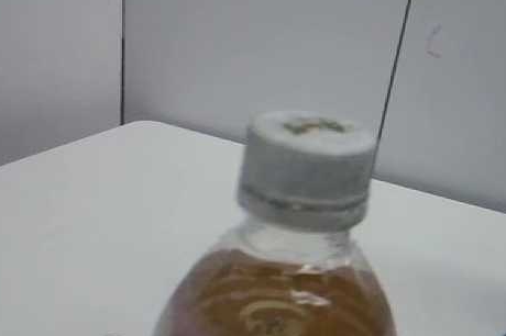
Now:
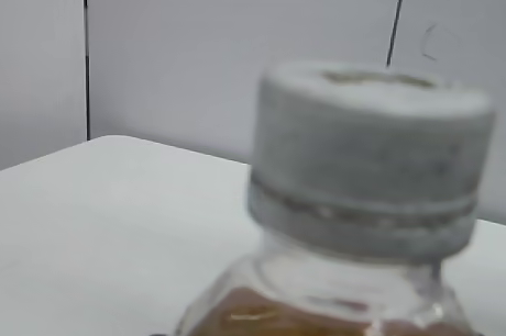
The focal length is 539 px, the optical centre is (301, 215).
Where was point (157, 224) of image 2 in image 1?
[187, 198]
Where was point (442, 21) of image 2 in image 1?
[446, 21]
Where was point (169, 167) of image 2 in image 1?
[196, 149]
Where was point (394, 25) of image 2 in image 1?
[402, 24]
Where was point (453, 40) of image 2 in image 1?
[455, 38]
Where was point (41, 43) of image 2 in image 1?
[84, 34]
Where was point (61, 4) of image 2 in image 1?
out of view
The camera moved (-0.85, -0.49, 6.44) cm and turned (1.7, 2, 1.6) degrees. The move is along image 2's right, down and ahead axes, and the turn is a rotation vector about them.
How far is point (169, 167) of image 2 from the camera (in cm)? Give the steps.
In image 1: (196, 149)
Lens distortion: small
With the camera's turn undone = (196, 149) rotated by (-1.7, -2, -1.6) degrees = (175, 168)
Parallax in x = 175 - 169 = 6 px, too small to triangulate
Depth by eye ≈ 57.8 cm
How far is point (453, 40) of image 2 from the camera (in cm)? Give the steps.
In image 1: (455, 38)
Lens distortion: small
With the camera's turn undone = (455, 38) rotated by (-1.7, -2, -1.6) degrees = (429, 53)
Parallax in x = 429 - 453 = -24 px
Pixels from centre = 429 - 301 = 128 px
Depth = (focal length × move right - pixels from centre × move ahead) / parallax = (539 × (-0.85) - 128 × 6.44) / (-24) = (-458.15 - 824.32) / (-24) = -1282.47 / (-24) = 53.4 cm
